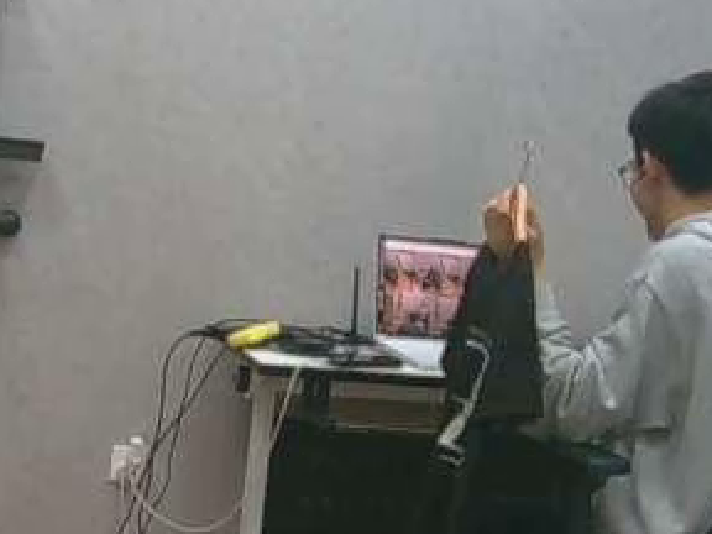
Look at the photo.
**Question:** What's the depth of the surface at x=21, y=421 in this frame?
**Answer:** About 222cm

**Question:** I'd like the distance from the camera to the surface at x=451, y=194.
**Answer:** About 251cm

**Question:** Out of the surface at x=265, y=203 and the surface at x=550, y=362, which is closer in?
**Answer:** The surface at x=550, y=362

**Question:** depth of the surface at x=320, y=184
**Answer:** About 241cm

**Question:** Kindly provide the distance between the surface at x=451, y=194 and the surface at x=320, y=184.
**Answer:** About 33cm

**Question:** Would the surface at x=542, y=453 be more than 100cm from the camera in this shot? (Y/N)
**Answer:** Y

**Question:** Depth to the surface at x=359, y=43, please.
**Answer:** About 241cm

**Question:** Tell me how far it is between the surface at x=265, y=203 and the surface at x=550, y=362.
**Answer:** About 100cm

